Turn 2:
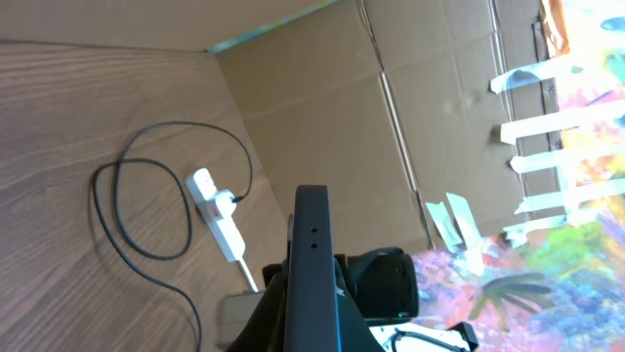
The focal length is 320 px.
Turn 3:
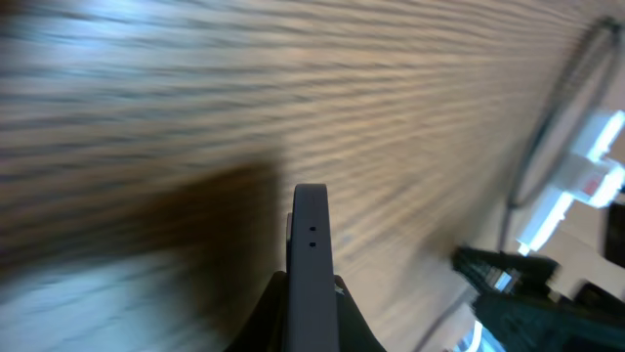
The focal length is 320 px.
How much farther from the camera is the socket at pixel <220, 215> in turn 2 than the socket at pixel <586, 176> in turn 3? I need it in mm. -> 250 millimeters.
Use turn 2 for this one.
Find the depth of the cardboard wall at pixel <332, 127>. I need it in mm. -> Roughly 964 millimeters.
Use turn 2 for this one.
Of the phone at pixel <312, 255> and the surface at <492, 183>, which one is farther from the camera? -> The surface at <492, 183>.
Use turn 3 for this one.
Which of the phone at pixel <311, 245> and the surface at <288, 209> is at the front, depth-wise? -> The phone at pixel <311, 245>.
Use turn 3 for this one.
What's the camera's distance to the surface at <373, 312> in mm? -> Roughly 208 millimeters.
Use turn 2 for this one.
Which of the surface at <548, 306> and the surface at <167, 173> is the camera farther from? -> The surface at <548, 306>.
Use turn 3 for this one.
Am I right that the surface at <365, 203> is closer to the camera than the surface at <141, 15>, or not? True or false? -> False.
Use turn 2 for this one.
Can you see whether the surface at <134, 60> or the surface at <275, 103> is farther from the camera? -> The surface at <275, 103>.
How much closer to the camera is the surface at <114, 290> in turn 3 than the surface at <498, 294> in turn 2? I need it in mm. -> 997 millimeters.
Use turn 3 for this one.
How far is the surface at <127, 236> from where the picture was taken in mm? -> Roughly 72 millimeters.
